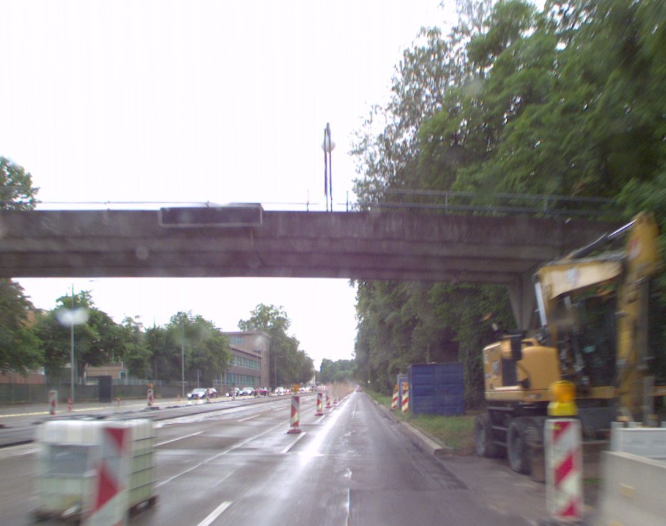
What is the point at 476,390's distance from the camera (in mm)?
30327

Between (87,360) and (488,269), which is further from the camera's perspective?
(87,360)

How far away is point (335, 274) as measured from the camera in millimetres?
17572

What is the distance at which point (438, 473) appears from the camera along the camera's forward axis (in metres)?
10.1

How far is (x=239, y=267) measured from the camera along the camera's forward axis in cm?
1693

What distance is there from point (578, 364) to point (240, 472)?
6609mm

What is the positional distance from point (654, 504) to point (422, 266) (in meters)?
11.5

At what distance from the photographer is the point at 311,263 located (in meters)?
16.2

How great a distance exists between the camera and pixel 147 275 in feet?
58.3

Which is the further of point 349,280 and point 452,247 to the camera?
point 349,280

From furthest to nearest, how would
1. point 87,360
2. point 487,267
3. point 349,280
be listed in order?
point 87,360 > point 349,280 > point 487,267

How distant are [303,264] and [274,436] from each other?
5.58m

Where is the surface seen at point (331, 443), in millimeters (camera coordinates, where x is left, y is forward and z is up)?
(26, 16031, -4955)

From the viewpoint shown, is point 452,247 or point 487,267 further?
point 487,267

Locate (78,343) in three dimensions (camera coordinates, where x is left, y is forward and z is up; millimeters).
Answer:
(23083, 54153, -7353)

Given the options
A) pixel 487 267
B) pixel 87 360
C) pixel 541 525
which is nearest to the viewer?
pixel 541 525

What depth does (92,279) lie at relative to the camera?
1870cm

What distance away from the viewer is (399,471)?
10.5m

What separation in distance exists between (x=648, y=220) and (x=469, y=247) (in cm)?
661

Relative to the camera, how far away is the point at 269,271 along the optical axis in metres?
17.1

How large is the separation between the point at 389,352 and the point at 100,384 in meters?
32.4

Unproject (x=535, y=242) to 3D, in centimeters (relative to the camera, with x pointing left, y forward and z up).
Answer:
(-502, 1486, 43)

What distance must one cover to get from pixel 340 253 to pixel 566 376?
6.42 metres
